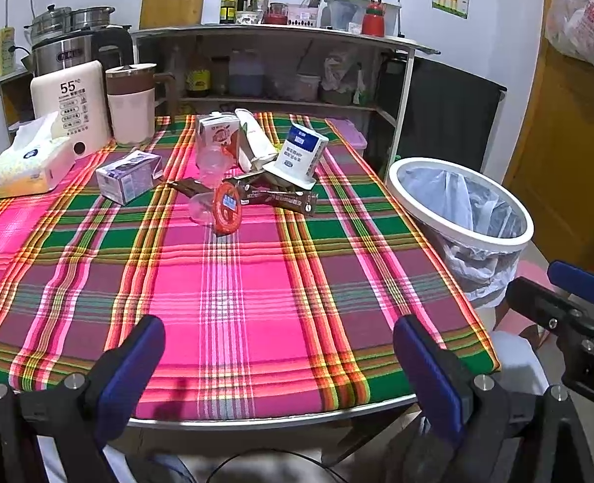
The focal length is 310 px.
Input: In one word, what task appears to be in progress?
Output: Cleaning
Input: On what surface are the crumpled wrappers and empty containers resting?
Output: A plaid tablecloth
Input: Does the camera see the pink jug at pixel (131, 103) from a shorter distance than the white bin at pixel (459, 214)?
Output: Yes
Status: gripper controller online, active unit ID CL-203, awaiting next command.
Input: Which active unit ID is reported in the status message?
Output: The reported active unit ID is CL-203.
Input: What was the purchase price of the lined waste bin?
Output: Cannot tell from the photo.
